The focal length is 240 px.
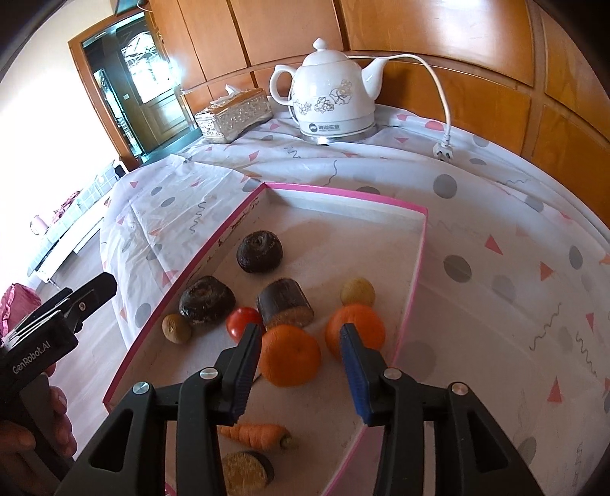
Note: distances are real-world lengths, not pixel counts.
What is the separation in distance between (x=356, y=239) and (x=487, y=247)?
0.14 m

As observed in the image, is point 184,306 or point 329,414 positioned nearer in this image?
point 329,414

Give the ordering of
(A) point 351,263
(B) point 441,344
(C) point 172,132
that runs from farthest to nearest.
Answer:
(C) point 172,132 > (A) point 351,263 > (B) point 441,344

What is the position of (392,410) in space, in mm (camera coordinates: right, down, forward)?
(30, 46, 61)

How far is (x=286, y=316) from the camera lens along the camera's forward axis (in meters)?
0.14

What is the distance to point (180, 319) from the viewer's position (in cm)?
17.5

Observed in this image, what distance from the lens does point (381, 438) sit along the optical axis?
11.3cm

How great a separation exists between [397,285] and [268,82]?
0.69 metres

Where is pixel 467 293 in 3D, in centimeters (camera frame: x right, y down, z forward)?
(14.0, 2.3, 15.8)

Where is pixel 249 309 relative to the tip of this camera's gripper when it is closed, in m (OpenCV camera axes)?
(-0.038, -0.005, 0.037)

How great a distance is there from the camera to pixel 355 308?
0.455 feet

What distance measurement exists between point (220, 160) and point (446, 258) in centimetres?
43.0

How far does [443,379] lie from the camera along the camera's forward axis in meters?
0.13

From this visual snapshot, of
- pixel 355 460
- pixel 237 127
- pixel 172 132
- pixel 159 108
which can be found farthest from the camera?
pixel 172 132

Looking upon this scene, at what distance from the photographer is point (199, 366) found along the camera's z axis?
0.17m

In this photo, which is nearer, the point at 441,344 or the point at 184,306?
the point at 441,344

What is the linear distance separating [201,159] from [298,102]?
25.6 centimetres

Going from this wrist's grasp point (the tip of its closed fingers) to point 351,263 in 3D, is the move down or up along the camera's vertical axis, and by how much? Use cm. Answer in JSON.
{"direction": "up", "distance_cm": 3.8}

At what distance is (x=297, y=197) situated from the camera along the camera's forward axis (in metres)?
0.25

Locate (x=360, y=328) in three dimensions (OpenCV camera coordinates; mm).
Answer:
(34, 36, 128)

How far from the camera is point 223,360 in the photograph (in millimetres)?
85

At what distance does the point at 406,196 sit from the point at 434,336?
16.1 centimetres

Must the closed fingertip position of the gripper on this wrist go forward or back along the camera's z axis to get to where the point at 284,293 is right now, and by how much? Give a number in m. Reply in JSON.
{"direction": "forward", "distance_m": 0.025}

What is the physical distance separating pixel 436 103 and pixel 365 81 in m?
0.14

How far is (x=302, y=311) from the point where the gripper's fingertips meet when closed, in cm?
2.1

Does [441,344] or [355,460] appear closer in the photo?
[355,460]

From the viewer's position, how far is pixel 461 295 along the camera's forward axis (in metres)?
0.16
